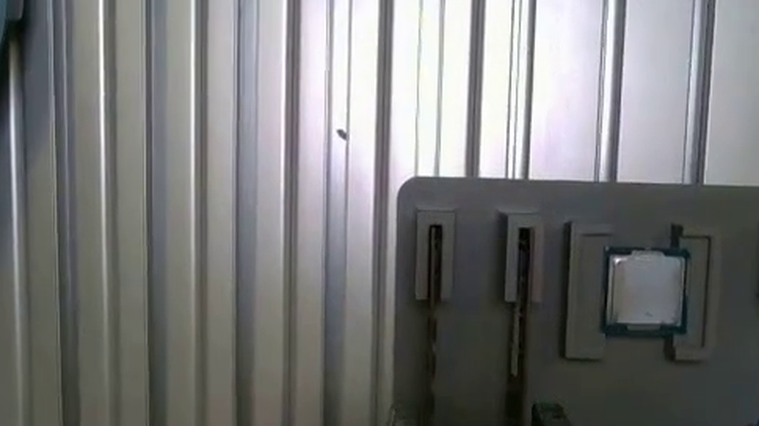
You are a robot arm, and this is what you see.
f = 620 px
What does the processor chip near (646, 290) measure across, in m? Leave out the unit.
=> 0.034
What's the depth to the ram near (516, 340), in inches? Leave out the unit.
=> 10.4
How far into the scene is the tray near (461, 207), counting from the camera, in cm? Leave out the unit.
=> 26.6
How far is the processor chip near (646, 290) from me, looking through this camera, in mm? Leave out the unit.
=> 259
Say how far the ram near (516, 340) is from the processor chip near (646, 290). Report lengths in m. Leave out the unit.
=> 0.058
